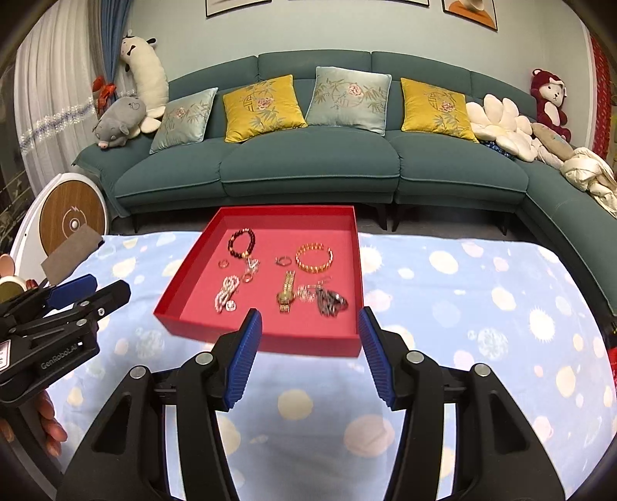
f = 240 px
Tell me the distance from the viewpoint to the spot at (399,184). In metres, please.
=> 0.837 m
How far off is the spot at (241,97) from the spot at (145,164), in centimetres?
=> 62.9 cm
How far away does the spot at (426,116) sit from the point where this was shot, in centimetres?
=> 95.5 cm
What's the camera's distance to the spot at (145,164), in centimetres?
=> 97.4 cm
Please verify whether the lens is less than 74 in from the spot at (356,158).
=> yes
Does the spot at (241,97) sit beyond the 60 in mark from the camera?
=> no
